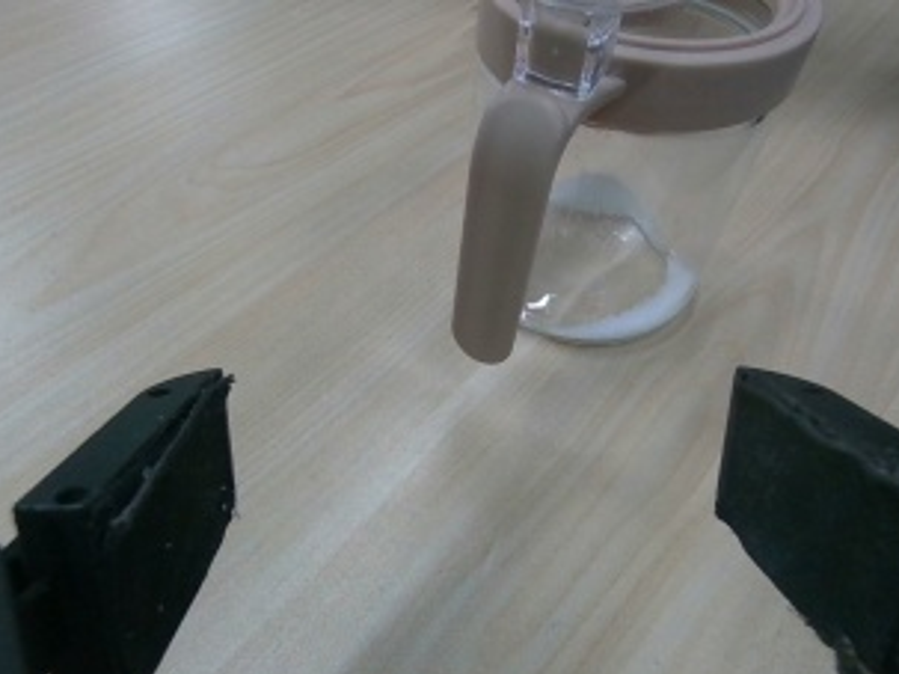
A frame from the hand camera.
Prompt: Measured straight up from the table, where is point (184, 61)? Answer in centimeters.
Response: Its height is 0.0 cm.

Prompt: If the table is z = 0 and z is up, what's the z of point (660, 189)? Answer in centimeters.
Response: It's 5.6 cm up.

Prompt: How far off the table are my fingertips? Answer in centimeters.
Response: I'd estimate 6.4 cm.

